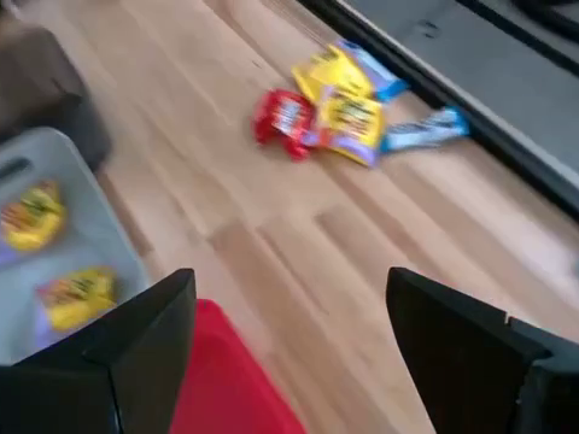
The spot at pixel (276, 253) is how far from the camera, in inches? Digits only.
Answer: 14.1
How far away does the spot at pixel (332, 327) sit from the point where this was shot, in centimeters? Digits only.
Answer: 32.9
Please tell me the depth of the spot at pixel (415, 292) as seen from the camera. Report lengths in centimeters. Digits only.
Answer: 9.1
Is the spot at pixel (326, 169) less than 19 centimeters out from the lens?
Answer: no
